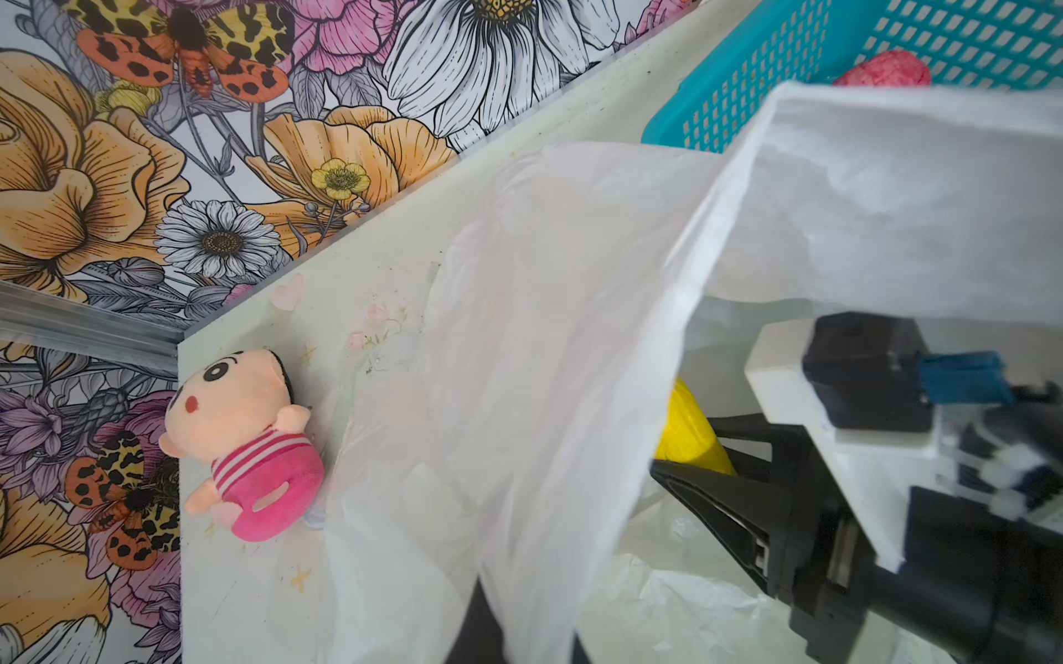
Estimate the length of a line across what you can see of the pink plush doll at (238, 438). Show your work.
Actual span ≈ 16.4 cm
Endpoints: (209, 366), (276, 534)
Span in the image = √((276 − 209)² + (534 − 366)²) = 181 px
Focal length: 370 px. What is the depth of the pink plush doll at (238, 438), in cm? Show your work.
Depth = focal length × actual span ÷ span in the image = 370 × 16.4 ÷ 181 = 33.5 cm
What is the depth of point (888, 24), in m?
0.31
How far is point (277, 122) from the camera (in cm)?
38.3
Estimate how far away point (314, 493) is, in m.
0.36
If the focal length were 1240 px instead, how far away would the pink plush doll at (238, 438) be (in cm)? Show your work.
Depth = focal length × actual span ÷ span in the image = 1240 × 16.4 ÷ 181 = 112.4 cm
